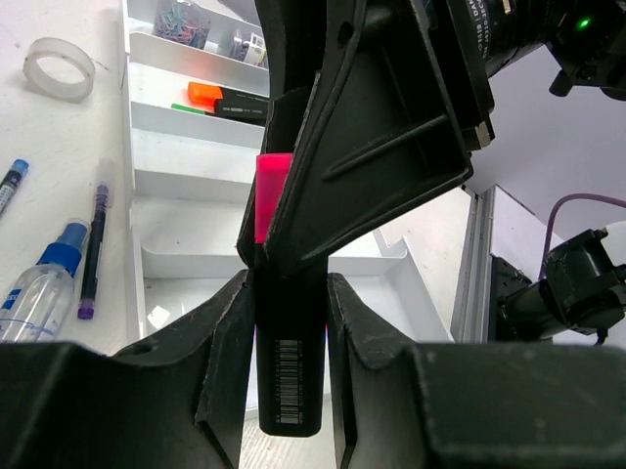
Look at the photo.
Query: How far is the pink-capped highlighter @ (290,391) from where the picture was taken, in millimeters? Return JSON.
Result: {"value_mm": 141}
